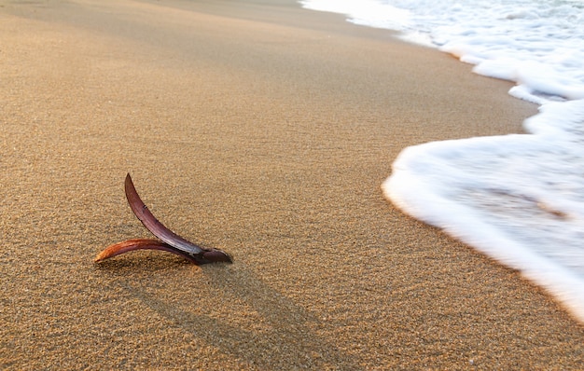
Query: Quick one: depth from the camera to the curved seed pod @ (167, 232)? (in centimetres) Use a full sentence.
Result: The range from the camera to the curved seed pod @ (167, 232) is 52.6 cm.
